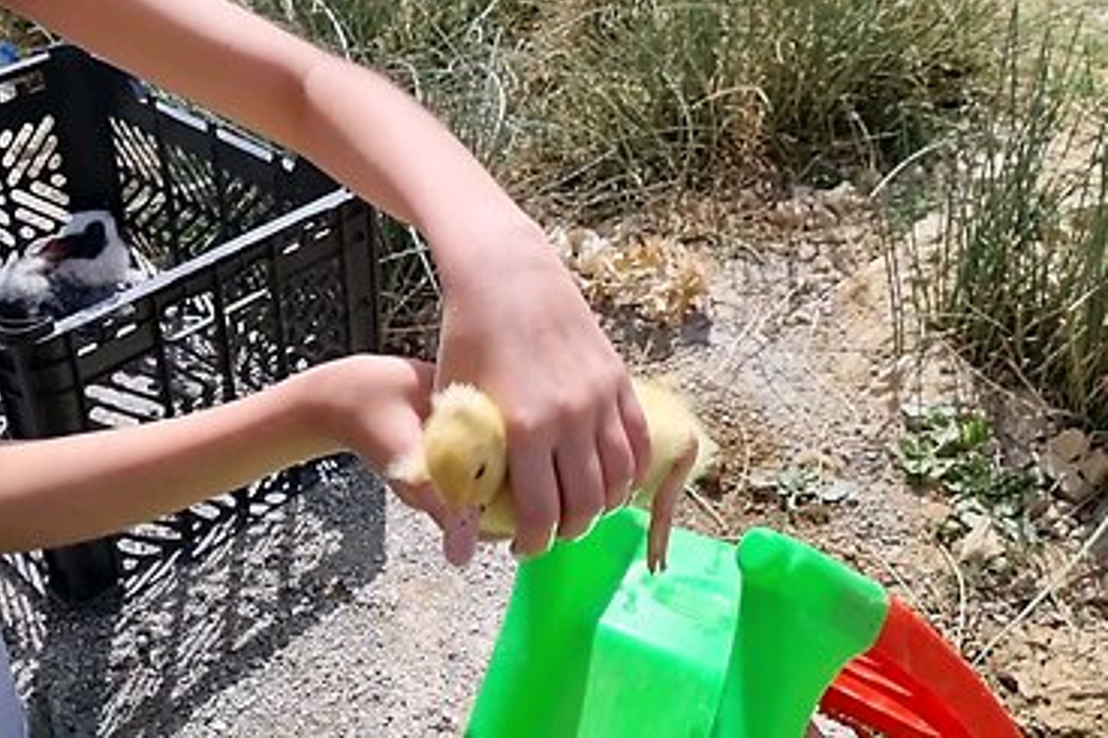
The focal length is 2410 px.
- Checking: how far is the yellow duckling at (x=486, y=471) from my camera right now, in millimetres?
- 1055 mm
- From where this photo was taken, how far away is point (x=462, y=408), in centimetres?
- 106 cm
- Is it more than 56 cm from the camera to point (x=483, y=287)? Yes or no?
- yes
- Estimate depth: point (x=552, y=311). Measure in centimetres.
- 113 cm
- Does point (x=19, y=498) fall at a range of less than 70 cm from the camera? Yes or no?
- no
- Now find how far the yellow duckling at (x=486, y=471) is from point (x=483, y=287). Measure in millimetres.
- 122 mm
